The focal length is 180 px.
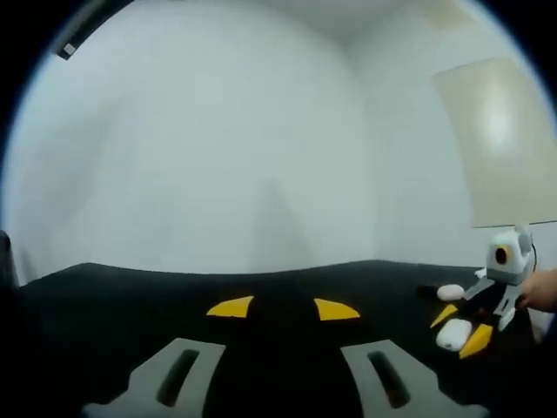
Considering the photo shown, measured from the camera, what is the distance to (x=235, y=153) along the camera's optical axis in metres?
0.557

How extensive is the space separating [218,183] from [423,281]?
0.654 metres

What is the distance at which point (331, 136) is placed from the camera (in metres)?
0.766

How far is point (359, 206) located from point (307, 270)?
0.416 metres

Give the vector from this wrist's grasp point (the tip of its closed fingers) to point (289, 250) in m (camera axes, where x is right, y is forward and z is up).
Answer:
(0.018, 0.514, -0.072)

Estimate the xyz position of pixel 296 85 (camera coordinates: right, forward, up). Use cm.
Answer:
(5.2, 69.0, 59.1)

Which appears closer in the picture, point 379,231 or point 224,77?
point 224,77

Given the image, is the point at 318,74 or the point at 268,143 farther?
the point at 318,74

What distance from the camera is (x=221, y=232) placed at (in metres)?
0.528

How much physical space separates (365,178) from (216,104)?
29.81 inches

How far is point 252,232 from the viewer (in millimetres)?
576

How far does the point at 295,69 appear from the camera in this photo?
2.284ft

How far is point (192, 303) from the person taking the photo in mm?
261

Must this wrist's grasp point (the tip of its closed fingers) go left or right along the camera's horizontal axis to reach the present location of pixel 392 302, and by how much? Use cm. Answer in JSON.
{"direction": "right", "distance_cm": 20.5}

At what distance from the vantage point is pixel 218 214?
52.6 centimetres

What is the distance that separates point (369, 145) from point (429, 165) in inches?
14.87

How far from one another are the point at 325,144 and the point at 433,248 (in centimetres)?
65.7

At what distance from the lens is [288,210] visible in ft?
2.109

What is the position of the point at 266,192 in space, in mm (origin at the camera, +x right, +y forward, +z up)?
(-60, 605, 74)

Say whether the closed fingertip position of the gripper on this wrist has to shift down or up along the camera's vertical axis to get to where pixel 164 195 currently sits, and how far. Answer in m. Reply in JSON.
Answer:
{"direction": "up", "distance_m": 0.107}

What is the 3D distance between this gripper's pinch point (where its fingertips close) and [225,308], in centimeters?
4.5

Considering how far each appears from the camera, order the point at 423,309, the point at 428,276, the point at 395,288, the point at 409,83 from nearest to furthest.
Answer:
the point at 423,309
the point at 395,288
the point at 428,276
the point at 409,83

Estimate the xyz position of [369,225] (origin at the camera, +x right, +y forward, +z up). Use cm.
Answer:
(42.8, 86.7, -5.0)

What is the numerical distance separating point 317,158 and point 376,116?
535 millimetres

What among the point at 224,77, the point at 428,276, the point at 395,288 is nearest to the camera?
the point at 395,288

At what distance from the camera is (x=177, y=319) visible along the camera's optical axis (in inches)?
7.73

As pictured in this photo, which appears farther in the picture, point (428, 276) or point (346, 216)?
point (346, 216)
